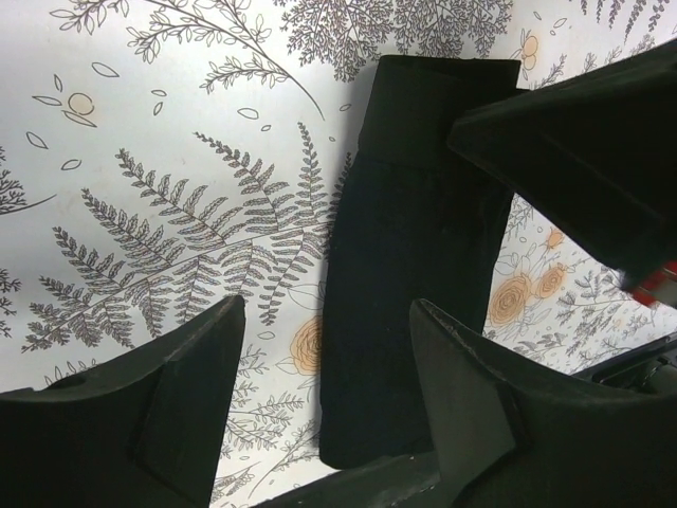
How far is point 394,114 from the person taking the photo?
0.565 ft

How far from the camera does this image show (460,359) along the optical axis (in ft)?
0.309

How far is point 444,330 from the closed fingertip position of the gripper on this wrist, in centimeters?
5.1

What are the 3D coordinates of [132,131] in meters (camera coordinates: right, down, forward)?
(-0.072, -0.046, 0.151)

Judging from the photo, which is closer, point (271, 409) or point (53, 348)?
point (53, 348)

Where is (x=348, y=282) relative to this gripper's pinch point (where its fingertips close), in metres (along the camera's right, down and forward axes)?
(0.011, -0.006, 0.061)

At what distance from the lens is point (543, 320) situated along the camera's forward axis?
1.072 feet

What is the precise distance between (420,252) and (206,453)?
13.5 cm

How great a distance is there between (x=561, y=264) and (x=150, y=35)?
0.975 feet

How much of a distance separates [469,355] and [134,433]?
0.224 feet

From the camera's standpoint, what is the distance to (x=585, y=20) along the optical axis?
0.224 meters

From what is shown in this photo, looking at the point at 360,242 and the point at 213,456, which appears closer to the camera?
the point at 213,456

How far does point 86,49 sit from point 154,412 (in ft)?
0.405

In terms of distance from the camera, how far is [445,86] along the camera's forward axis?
0.168 m

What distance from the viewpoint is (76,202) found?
15.2 cm

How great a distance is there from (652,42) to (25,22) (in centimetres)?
32.5

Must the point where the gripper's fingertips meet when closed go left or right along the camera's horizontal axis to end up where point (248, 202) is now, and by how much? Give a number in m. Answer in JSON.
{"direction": "left", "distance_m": 0.035}

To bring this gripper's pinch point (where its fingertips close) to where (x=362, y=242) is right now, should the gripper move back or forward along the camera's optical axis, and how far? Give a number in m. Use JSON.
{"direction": "forward", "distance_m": 0.051}

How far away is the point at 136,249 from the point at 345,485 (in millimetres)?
231

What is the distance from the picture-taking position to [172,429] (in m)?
0.085

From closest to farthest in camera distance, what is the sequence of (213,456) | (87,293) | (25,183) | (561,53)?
(213,456), (25,183), (87,293), (561,53)

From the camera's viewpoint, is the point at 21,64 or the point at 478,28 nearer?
the point at 21,64

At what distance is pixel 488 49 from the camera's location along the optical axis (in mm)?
204

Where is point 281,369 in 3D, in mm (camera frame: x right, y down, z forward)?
(-27, 62, 228)

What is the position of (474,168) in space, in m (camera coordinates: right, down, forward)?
(0.066, -0.041, 0.190)

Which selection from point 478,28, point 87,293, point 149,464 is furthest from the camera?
point 478,28

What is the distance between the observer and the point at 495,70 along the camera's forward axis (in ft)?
0.589
